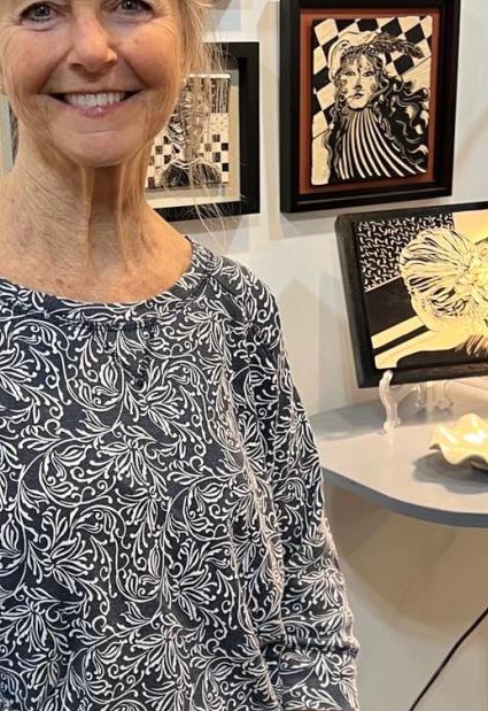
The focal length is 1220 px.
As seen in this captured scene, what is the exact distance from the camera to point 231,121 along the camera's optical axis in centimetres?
180

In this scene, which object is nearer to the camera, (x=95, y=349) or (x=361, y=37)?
(x=95, y=349)

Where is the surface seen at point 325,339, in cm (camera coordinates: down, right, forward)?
(-3, 13, 197)

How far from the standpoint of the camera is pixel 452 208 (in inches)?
76.8

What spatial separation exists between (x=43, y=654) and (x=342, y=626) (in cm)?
35

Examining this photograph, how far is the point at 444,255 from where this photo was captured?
6.34ft

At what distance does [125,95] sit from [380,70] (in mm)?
976

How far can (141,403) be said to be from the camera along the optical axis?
102cm

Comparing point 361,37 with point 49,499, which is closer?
point 49,499

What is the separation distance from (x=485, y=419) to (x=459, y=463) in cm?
24

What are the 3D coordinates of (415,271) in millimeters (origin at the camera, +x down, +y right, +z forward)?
(-130, 267, 1909)

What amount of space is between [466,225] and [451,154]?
126 mm

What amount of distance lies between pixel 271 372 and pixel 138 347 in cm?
18

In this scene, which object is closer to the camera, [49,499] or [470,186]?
[49,499]

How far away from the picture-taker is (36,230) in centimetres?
103

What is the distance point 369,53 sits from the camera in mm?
1892

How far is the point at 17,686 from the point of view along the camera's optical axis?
0.98m

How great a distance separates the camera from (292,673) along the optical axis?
1.18 metres

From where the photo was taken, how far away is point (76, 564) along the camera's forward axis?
3.15 feet

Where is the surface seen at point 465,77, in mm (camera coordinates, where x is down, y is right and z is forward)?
(-454, 364, 2021)

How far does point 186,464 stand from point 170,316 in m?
0.13
